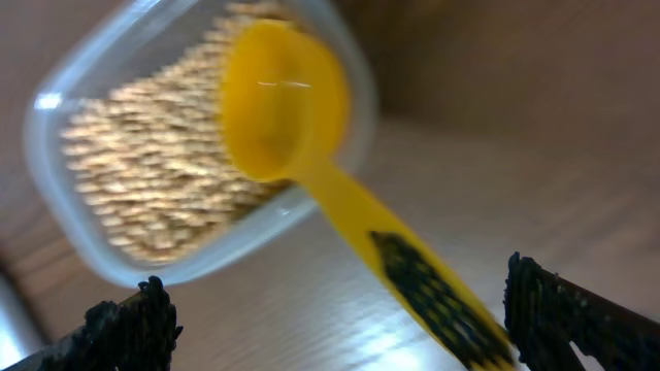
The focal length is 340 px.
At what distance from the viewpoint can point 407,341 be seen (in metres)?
0.21

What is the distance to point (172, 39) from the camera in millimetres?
167

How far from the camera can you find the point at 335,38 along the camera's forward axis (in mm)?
134

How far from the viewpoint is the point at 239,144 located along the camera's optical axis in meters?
0.15

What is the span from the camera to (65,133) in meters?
0.17

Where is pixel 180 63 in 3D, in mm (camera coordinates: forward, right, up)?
(182, -80, 66)

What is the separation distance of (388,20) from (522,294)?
0.17m

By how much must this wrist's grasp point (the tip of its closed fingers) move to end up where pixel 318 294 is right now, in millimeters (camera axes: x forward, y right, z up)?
(122, -5, -37)

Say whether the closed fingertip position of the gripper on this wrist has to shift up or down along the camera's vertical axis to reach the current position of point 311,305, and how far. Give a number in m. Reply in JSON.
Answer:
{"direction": "down", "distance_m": 0.045}

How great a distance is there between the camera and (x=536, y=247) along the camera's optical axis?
0.621ft

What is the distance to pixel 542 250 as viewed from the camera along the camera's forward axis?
0.619ft

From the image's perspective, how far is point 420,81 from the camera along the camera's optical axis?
19.6cm

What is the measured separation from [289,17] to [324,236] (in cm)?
12.7

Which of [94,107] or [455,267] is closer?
[94,107]

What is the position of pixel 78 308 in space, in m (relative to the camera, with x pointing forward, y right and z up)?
(0.254, -0.190, -0.096)

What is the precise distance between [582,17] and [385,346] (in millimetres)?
220

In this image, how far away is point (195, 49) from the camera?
17.9 centimetres

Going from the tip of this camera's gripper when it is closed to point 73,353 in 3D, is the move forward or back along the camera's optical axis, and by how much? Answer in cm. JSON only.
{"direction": "back", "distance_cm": 3.0}

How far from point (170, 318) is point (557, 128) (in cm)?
20.6

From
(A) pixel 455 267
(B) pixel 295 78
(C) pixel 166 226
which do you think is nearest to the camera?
(B) pixel 295 78

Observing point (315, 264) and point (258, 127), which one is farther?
point (315, 264)

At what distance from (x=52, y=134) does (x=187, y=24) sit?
87 millimetres

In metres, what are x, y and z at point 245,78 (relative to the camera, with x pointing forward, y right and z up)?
(0.152, -0.037, 0.048)

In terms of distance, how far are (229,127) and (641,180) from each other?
21.6 centimetres

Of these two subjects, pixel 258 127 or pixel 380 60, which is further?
pixel 380 60

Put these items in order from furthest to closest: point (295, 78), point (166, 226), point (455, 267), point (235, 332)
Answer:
1. point (235, 332)
2. point (455, 267)
3. point (166, 226)
4. point (295, 78)

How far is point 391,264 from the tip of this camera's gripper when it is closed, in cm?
3.1
